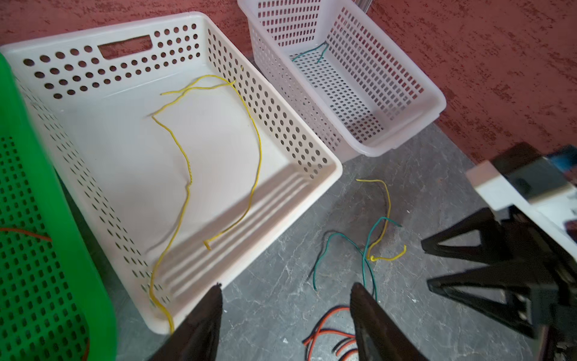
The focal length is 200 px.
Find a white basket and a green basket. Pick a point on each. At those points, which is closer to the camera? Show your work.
White basket: pixel (97, 129), depth ≈ 28.4 cm
Green basket: pixel (57, 311), depth ≈ 20.0 cm
Compare the depths: 20.0 < 28.4
Closer to the camera: green basket
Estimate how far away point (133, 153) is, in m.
0.285
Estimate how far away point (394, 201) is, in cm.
38.0
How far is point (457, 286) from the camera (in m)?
0.196
